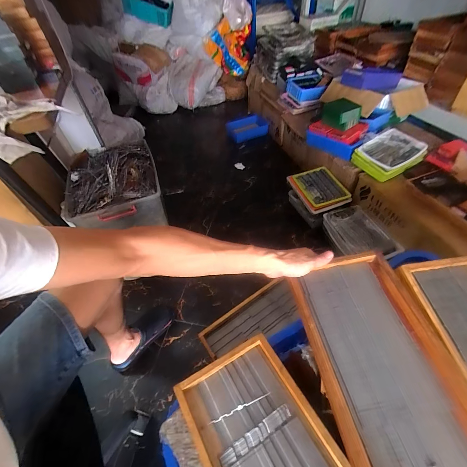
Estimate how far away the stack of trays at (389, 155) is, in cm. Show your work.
Endpoints: (351, 161), (427, 145)
Real size ~ 36.2 cm
Size in pixels = sqrt((427 - 351)**2 + (161 - 145)**2) = 78 px
Focal length ~ 250 px
Distance = focal length * real size / size in pixels = 250 * 36.2 / 78 = 116.0 cm
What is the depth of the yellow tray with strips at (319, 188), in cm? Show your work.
Endpoints: (288, 177), (351, 196)
Real size ~ 33.7 cm
Size in pixels = sqrt((351 - 288)**2 + (196 - 177)**2) = 66 px
Distance = focal length * real size / size in pixels = 250 * 33.7 / 66 = 127.7 cm
